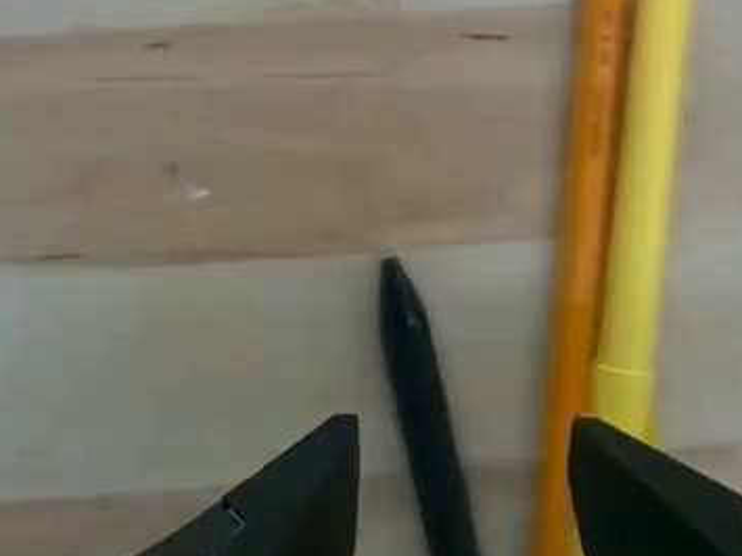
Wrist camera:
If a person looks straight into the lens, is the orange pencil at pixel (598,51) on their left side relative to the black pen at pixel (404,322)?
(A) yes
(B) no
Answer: A
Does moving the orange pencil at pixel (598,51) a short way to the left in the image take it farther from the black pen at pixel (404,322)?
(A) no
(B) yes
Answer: A
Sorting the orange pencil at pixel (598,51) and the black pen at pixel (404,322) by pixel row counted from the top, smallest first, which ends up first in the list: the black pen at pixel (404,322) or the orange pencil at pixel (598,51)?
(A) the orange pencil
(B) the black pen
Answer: A
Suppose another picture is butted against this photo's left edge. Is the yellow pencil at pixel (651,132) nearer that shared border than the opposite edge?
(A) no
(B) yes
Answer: A
